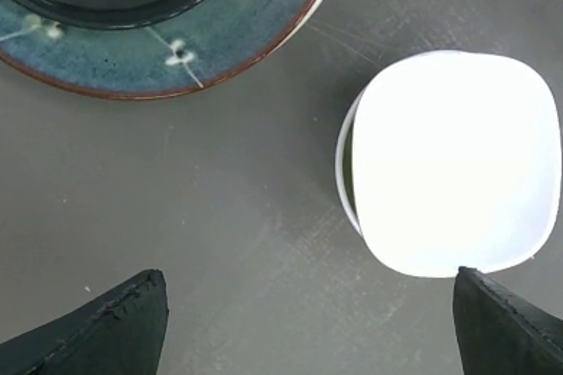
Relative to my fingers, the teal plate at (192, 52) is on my left.
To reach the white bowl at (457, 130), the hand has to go right.
